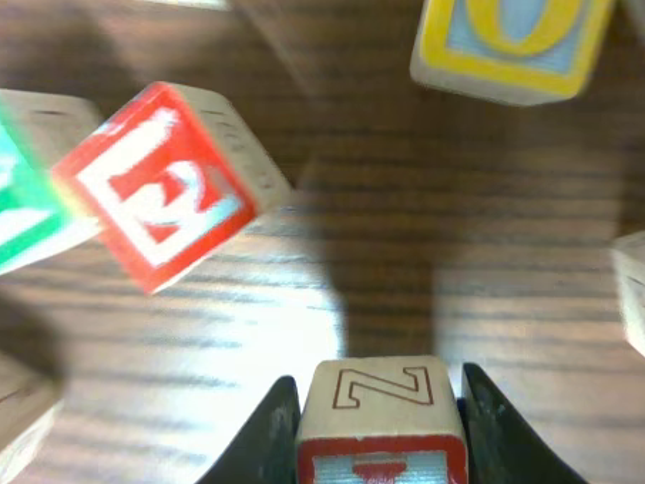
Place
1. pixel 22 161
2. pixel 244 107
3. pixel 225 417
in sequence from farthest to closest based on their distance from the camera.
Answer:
pixel 225 417 → pixel 244 107 → pixel 22 161

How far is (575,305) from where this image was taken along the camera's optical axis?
11.6 centimetres

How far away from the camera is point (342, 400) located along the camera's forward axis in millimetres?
89

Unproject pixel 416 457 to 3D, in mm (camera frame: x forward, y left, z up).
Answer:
(78, -16, -37)

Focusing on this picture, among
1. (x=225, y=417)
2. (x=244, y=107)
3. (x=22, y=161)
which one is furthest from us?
(x=225, y=417)

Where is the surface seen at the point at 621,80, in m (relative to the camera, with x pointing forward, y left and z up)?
(0.102, -0.071, 0.038)

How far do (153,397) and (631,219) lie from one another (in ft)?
0.456

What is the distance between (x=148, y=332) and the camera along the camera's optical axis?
133 millimetres

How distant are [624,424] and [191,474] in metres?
0.127

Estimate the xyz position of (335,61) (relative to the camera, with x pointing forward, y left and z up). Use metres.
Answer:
(0.110, -0.003, 0.043)

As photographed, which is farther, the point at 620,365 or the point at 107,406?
the point at 107,406

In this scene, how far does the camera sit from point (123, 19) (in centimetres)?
11.4

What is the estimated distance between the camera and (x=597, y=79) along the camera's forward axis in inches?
4.06

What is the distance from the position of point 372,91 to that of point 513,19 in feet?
0.132

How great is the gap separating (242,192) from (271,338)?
53mm

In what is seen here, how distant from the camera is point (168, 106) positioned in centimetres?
8.7

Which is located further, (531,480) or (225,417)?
(225,417)

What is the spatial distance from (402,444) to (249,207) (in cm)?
5.1

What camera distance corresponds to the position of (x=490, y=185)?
0.367ft

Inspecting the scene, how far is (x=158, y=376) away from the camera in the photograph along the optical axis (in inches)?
5.34

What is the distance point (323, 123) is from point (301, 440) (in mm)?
72

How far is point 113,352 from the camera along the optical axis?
13.6 cm

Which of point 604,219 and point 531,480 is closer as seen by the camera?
point 531,480
